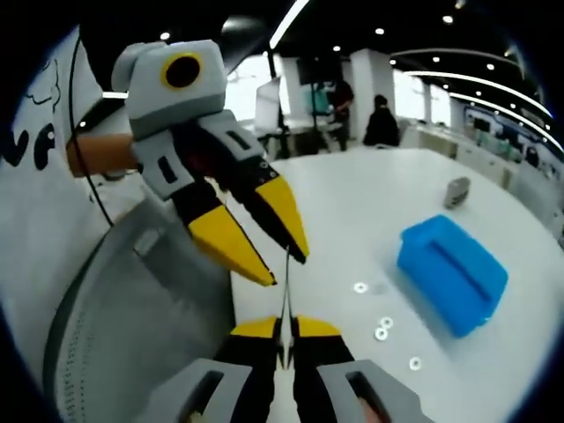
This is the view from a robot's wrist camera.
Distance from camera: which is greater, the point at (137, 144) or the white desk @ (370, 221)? the white desk @ (370, 221)
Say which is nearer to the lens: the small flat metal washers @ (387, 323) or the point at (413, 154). the small flat metal washers @ (387, 323)
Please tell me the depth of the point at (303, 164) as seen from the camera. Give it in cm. about 65.4cm
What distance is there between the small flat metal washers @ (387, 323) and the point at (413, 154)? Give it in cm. about 88.5cm
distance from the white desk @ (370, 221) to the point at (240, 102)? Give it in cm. about 426.4cm
